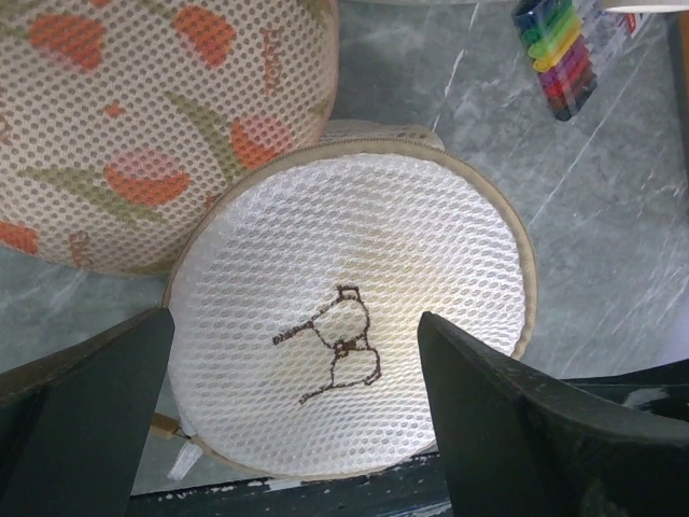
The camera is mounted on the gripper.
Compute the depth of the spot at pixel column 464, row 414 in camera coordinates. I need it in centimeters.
about 10.5 cm
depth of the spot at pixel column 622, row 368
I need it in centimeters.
about 65.0 cm
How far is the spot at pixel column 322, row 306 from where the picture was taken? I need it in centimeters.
about 17.7 cm
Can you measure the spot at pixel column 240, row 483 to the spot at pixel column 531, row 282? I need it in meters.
about 0.240 m
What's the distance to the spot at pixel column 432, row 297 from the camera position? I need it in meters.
about 0.192 m
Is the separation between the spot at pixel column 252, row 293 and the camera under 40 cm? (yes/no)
yes
